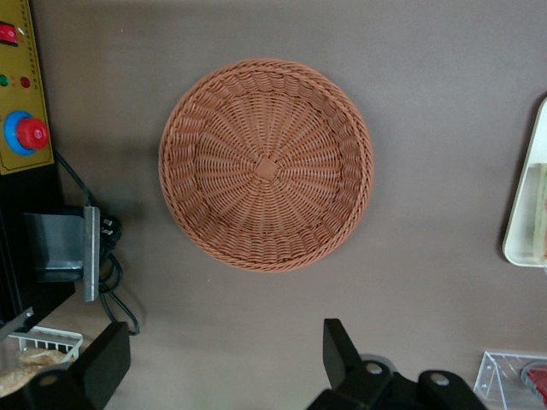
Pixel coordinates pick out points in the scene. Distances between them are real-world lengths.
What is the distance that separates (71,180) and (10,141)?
0.381 feet

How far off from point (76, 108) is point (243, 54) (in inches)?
10.39

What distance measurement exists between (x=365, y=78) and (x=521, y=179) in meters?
0.275

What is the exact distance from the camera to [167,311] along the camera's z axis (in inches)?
23.31

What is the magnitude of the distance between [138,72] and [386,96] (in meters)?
0.356

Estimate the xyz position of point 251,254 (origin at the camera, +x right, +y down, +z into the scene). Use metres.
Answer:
(-0.037, 0.068, 0.505)

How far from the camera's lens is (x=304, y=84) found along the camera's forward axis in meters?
0.422

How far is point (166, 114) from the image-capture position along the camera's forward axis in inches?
19.25

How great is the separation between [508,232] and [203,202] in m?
0.470

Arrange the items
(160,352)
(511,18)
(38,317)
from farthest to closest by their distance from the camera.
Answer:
(160,352)
(38,317)
(511,18)

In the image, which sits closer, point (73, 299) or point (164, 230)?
point (164, 230)

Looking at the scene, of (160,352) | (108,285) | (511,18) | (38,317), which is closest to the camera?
(511,18)

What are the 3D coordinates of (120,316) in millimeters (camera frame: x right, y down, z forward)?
(-284, 195, 601)

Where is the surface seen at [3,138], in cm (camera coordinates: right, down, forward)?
(-33.7, -8.8, 40.9)

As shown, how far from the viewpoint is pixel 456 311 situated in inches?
21.94

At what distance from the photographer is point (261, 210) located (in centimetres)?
50.9

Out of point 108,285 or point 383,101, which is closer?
point 383,101

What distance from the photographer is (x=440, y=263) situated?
53.3cm

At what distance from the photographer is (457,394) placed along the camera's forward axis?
0.300 ft

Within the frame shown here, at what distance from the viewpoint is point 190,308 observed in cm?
58.7

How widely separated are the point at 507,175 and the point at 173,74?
1.670 ft

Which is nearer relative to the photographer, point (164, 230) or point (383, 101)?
point (383, 101)

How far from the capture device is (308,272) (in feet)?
1.811
